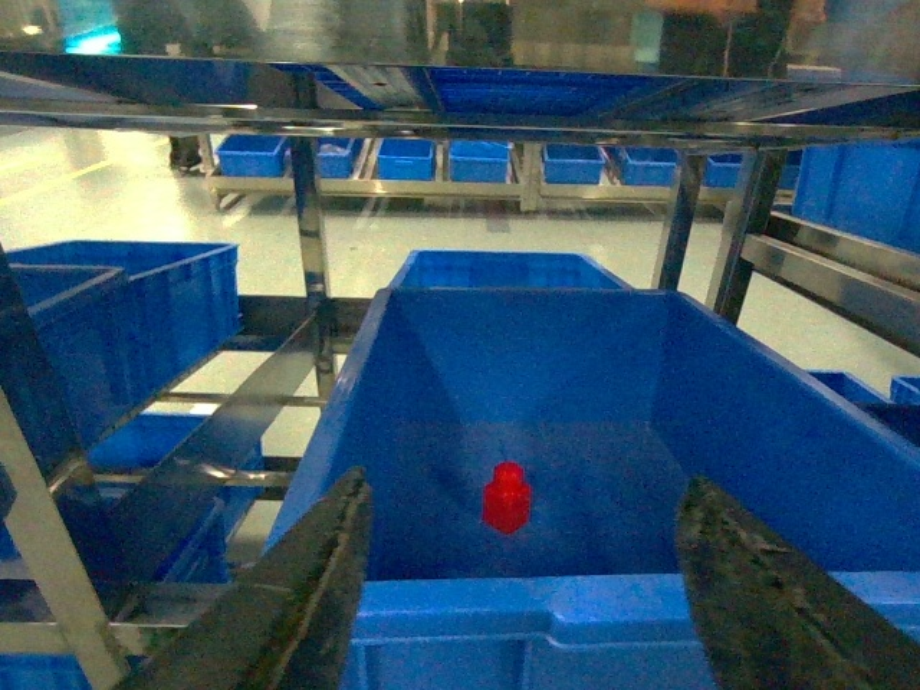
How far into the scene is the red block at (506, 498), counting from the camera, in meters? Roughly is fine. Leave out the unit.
0.50
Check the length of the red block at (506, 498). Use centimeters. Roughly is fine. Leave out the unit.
6
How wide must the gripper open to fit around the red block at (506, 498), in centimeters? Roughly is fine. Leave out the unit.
4
